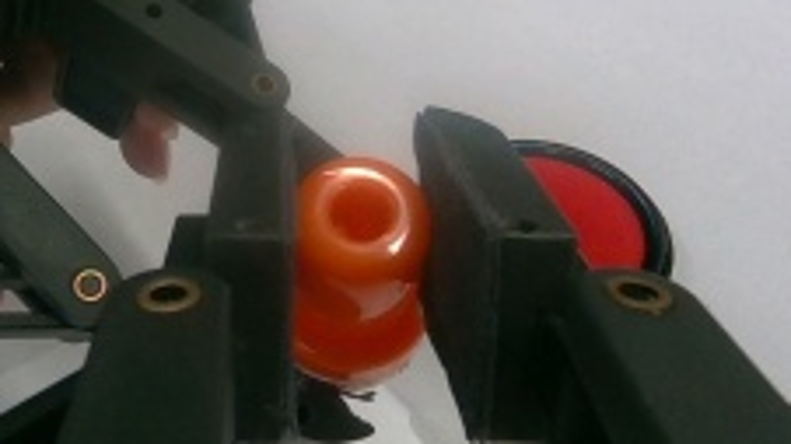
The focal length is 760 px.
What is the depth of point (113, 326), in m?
0.064
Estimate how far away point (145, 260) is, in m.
0.230
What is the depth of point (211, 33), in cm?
13.5
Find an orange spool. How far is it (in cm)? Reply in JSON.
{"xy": [365, 211], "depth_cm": 9.3}
